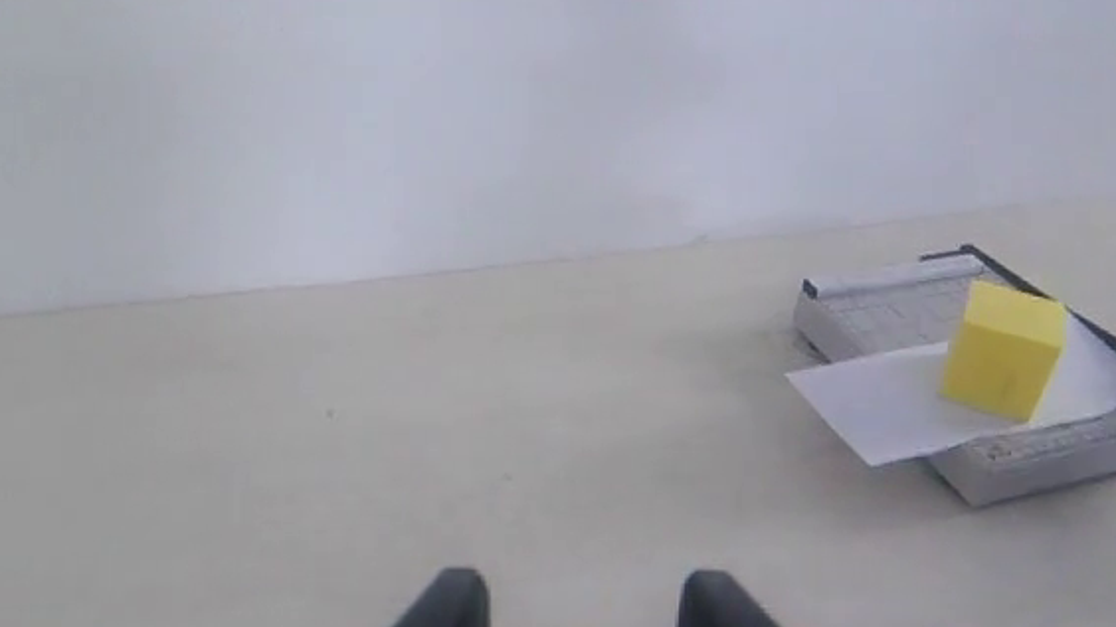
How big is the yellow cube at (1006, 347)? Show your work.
True size ~ 8.3 cm
Opposite edges: (985, 411), (1024, 293)
Size in the image = sqrt((1024 - 985)**2 + (411 - 293)**2) = 124 px
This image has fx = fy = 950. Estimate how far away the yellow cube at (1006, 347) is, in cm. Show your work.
Depth = focal length * true size / size in the image = 950 * 8.3 / 124 = 63.6 cm
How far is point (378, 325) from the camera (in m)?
0.743
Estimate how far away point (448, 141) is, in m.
0.727
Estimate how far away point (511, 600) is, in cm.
54.0
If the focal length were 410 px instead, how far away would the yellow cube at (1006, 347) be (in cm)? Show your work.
Depth = focal length * true size / size in the image = 410 * 8.3 / 124 = 27.4 cm
